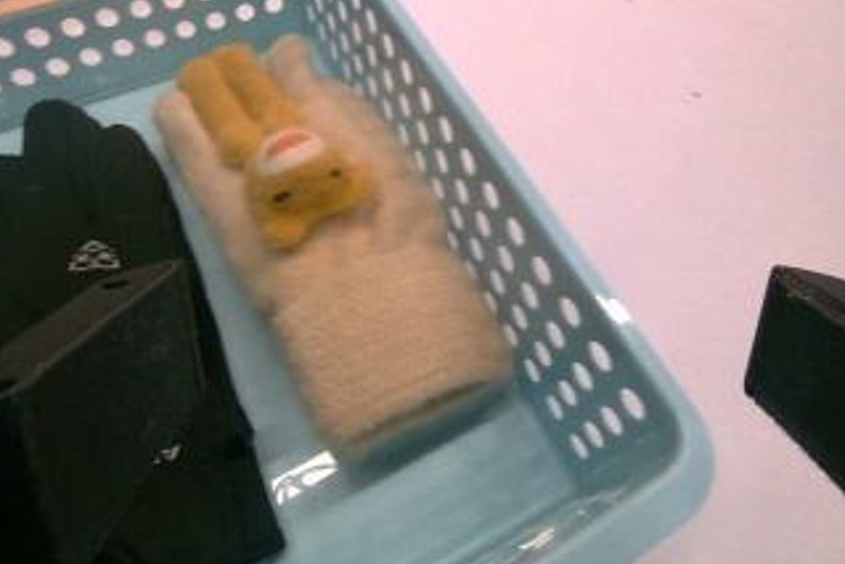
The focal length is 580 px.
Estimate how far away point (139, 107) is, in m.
0.28
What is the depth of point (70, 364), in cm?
6.5
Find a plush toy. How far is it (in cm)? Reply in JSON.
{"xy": [303, 186], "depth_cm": 18.8}
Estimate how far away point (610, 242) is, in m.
0.26
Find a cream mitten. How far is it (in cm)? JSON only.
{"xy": [369, 300], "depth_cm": 18.6}
